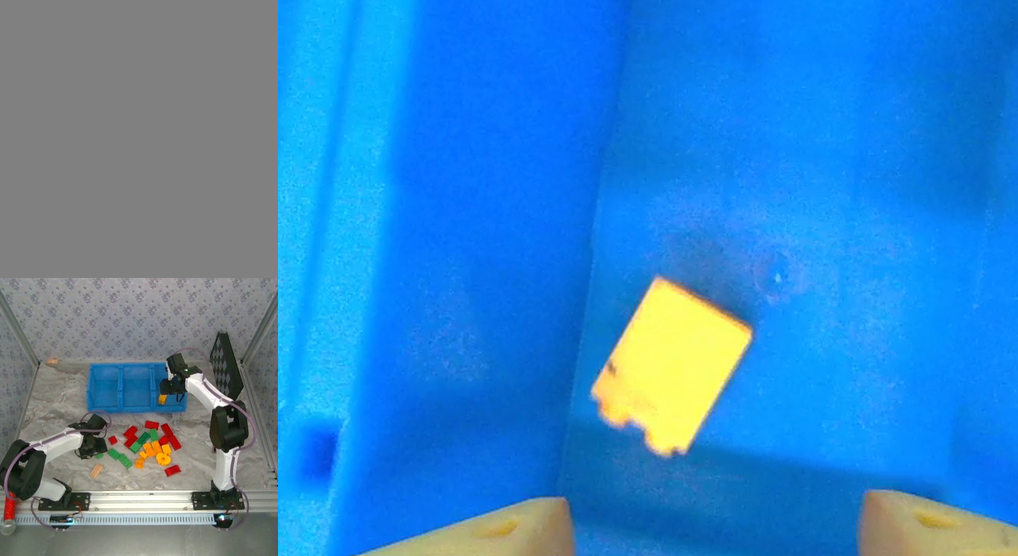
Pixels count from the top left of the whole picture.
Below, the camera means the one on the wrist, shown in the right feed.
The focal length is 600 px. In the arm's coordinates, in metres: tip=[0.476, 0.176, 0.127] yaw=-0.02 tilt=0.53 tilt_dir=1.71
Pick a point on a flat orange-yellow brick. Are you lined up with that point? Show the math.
Flat orange-yellow brick: pixel (672, 365)
Spot straight below the gripper: (746, 428)
Offset right in the image ≈ -0.018 m
Offset up in the image ≈ 0.023 m
Image right, in the arm's axes = (cos(yaw), sin(yaw)) = (cos(-0.02), sin(-0.02)) = (1.000, -0.020)
Image up, in the arm's axes = (-sin(yaw), cos(yaw)) = (0.020, 1.000)
Move = offset right × image right + offset up × image up = -0.018 × (1.000, -0.020) + 0.023 × (0.020, 1.000) = (-0.018, 0.023) m
Goal = tip + move = (0.476, 0.176) + (-0.018, 0.023) = (0.458, 0.199) m
Distance to move = √((-0.018)² + 0.023²) = 0.029 m
Lined up (within 0.02 m)? 0.029 ≥ 0.02, so no
